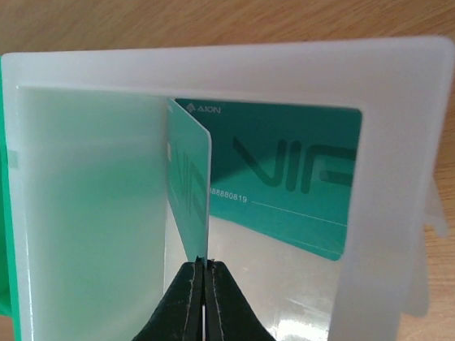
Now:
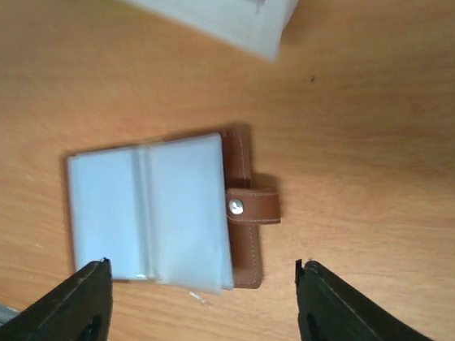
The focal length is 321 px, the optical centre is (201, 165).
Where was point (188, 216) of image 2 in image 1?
out of view
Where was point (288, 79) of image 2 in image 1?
out of view
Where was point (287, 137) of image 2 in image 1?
out of view
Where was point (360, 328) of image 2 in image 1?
on the gripper
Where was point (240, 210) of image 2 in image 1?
out of view
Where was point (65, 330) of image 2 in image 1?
on the gripper
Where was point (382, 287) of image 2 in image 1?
out of view
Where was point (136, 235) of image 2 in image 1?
out of view
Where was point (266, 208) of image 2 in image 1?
out of view
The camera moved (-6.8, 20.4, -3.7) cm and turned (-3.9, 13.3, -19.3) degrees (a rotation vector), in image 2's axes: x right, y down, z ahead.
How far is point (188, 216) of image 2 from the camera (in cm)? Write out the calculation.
Match in image 1: out of view, so can't triangulate
Depth ≈ 20.4 cm
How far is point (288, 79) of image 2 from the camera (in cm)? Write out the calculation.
Match in image 1: out of view, so can't triangulate
Depth ≈ 19.4 cm
